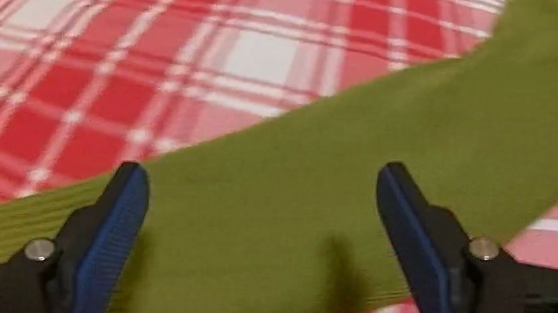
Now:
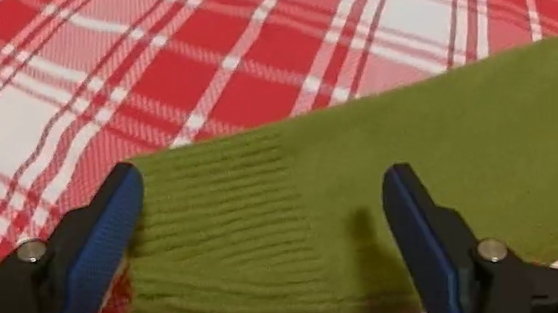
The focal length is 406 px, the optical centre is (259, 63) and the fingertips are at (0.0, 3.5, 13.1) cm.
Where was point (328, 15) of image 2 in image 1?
[168, 63]
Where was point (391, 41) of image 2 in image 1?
[227, 86]
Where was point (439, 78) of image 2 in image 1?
[278, 120]
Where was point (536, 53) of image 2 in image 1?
[398, 83]
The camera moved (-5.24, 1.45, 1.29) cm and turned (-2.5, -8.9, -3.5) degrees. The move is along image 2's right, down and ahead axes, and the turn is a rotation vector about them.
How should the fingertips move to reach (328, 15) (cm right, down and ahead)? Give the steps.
Match in image 1: (168, 63)
Lens distortion: small
With the camera's turn undone = (168, 63) rotated by (2.5, 8.9, 3.5) degrees = (233, 42)
Shift in x = 233 - 328 = -95 px
Pixels from centre = 233 - 259 = -26 px
Depth = (focal length * move right - pixels from centre * move ahead) / shift = (406 * (-5.24) - (-26) * 1.29) / (-95) = (-2127.44 - (-33.54)) / (-95) = -2093.9 / (-95) = 22.0 cm
Right of the camera = (x - centre x) * depth / focal length = (328 - 259) * 22.0 / 406 = 3.7 cm
Down from the camera = (y - centre y) * depth / focal length = (15 - 63) * 22.0 / 406 = -2.6 cm
From the fingertips = (right, down, depth) - fingertips = (3.7, -2.6, 22.0) - (0.0, 3.5, 13.1) = (3.7, -6.1, 8.9) cm
Would the fingertips close on that exact spot? no
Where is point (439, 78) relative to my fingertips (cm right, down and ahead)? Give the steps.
Match in image 1: (278, 120)
Lens distortion: too large to triangulate
Depth ≈ 17.3 cm
Right of the camera ≈ 8.2 cm
Down from the camera ≈ 0.7 cm
From the fingertips = (right, down, depth) - fingertips = (8.2, 0.7, 17.3) - (0.0, 3.5, 13.1) = (8.2, -2.8, 4.2) cm
Would the fingertips close on that exact spot? no
